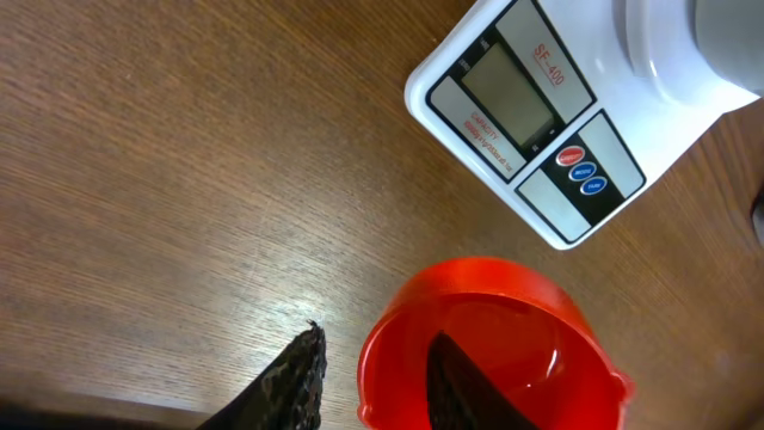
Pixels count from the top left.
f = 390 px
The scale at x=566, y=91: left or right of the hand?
right
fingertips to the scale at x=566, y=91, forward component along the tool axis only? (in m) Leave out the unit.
0.111
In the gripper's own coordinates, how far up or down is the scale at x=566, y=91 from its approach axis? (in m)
up: 0.046
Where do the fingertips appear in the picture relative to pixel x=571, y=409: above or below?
above
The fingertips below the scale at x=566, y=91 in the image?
yes
